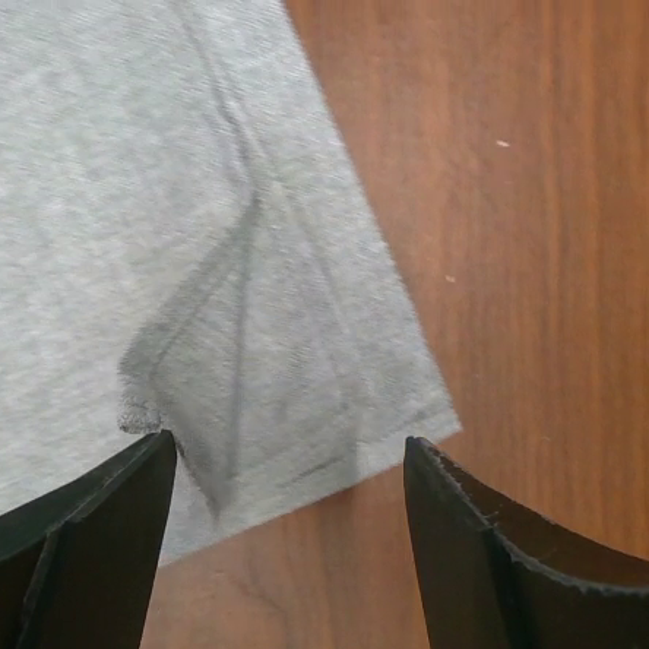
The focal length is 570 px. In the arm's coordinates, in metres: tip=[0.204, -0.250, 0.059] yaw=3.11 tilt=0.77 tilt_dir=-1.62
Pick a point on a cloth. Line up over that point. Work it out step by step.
Cloth: pixel (110, 233)
Where the gripper would land: (290, 418)
Gap right in the picture ≈ -0.059 m
Gap up in the picture ≈ 0.060 m
Picture right, in the arm's axes = (cos(yaw), sin(yaw)) = (cos(3.11), sin(3.11)) = (-1.000, 0.032)
Picture up, in the arm's axes = (-sin(yaw), cos(yaw)) = (-0.032, -1.000)
Move = gap right · picture right + gap up · picture up = -0.059 · (-1.000, 0.032) + 0.060 · (-0.032, -1.000) = (0.057, -0.062) m
Target = tip + move = (0.204, -0.250) + (0.057, -0.062) = (0.261, -0.312) m
Length of the move = √(0.057² + (-0.062)²) = 0.084 m
Lined up before moving (within 0.02 m)? 0.084 ≥ 0.02, so no
